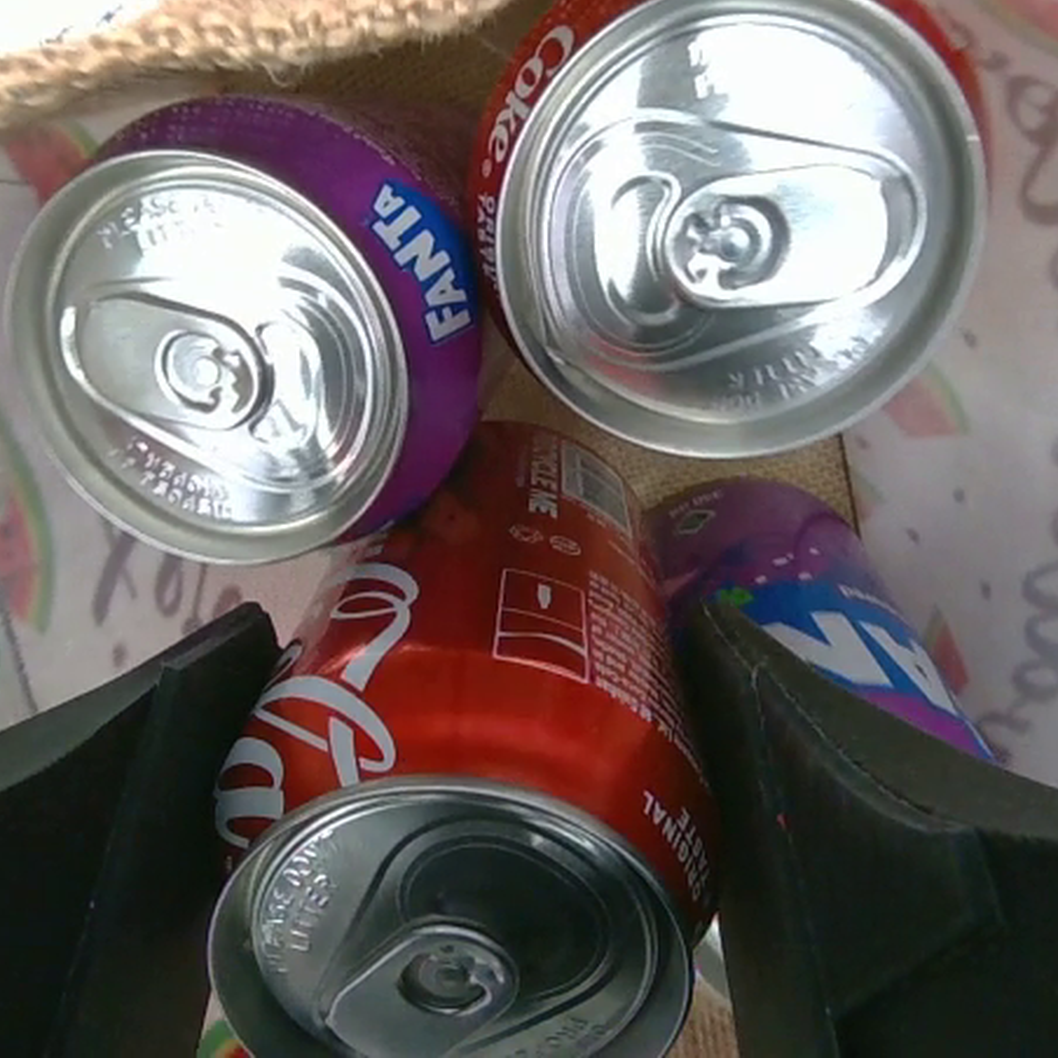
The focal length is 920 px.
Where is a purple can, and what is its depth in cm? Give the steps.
Location: (246, 331)
Endpoints: (10, 328), (481, 328)
Apparent size = 481 - 10 = 471 px
True size ~ 6.1 cm
Depth = focal length * true size / apparent size = 920 * 6.1 / 471 = 11.9 cm
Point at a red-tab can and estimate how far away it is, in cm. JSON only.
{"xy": [492, 888], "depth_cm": 9.6}
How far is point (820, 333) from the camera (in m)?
0.107
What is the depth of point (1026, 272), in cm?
15.8
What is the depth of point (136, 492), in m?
0.127
